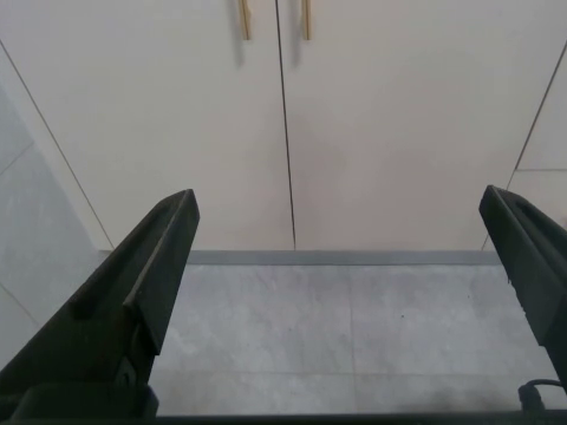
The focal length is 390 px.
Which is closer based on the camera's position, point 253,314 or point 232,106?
point 232,106

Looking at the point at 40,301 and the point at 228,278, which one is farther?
the point at 228,278

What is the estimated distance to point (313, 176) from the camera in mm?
701

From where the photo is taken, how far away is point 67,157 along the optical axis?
696 mm

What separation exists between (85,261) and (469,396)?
0.826m

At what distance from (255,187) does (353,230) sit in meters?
0.230

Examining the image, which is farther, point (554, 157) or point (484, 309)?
point (484, 309)

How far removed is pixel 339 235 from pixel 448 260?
0.309 meters

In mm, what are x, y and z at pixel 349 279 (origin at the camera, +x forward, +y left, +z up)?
(910, -159, -161)

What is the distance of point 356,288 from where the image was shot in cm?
89.1

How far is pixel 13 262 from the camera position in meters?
0.631

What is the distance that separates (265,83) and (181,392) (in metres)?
0.604

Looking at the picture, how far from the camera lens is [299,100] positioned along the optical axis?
1.962 ft

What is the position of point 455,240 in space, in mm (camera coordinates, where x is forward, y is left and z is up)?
(805, -377, -61)

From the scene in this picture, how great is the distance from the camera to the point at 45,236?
70.3cm

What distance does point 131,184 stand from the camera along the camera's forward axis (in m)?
0.734

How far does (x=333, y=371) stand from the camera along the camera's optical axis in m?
0.760

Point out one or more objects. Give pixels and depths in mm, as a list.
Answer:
- cabinet doors (279,118): 622 mm
